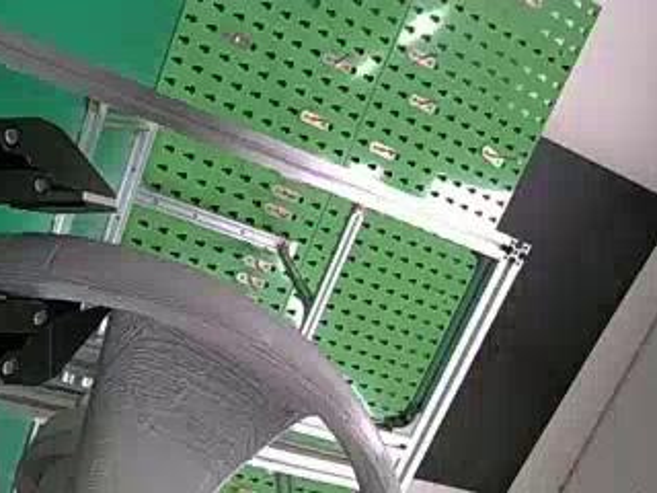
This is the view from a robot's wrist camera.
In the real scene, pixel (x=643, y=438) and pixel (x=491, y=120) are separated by 1.25 m, point to point.
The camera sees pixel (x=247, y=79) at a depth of 1.07 m.
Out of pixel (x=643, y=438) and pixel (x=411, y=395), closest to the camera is pixel (x=411, y=395).
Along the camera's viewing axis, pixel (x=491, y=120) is 1.24 m out.
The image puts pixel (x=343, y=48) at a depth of 1.11 m.
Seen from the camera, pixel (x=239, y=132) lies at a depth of 0.29 m.
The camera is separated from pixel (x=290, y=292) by 1.22 m.
